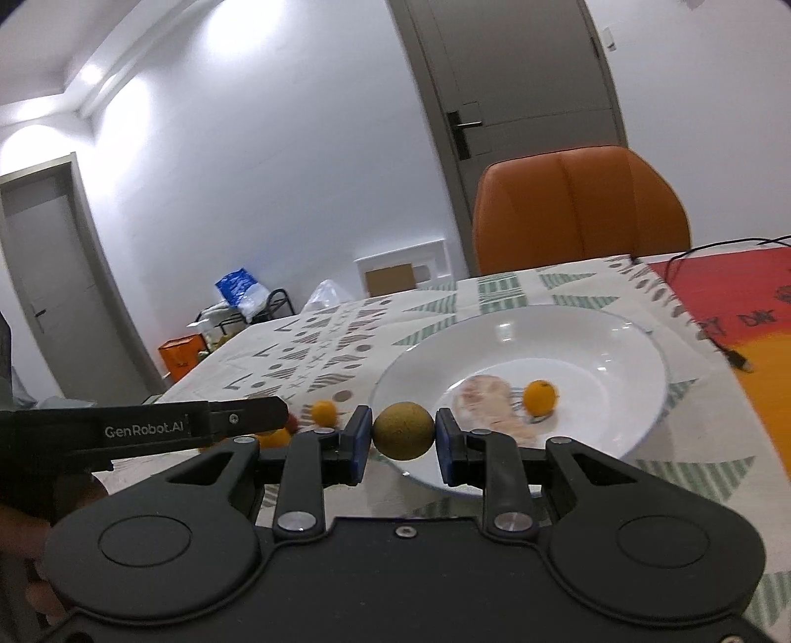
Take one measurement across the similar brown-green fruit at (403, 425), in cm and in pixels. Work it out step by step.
True span ~ 2.0 cm
Edges: (403, 402), (403, 460)
Apparent span = 460 - 402 = 58 px
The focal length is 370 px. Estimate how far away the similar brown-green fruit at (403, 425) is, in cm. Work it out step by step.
Distance from the camera = focal length * true span / apparent span = 370 * 2.0 / 58 = 12.8 cm
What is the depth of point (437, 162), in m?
1.568
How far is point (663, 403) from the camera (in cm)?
16.5
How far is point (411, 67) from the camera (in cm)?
137.8
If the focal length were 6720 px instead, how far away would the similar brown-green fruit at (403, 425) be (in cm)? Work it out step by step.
Distance from the camera = focal length * true span / apparent span = 6720 * 2.0 / 58 = 231.7 cm
